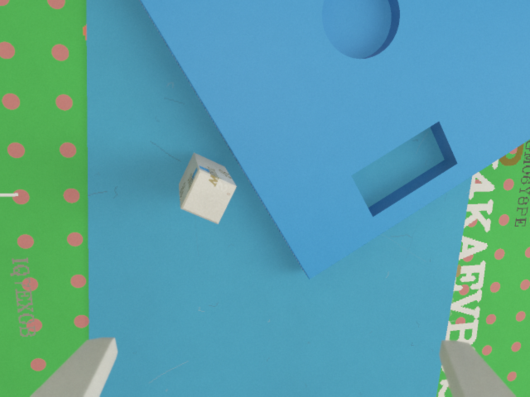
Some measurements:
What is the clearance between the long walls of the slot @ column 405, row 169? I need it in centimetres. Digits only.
2.8
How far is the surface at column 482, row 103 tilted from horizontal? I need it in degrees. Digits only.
0
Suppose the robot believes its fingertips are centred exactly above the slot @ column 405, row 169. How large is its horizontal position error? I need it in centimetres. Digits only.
10.8
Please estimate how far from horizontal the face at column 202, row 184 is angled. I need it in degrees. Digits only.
0
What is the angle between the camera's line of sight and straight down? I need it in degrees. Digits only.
17
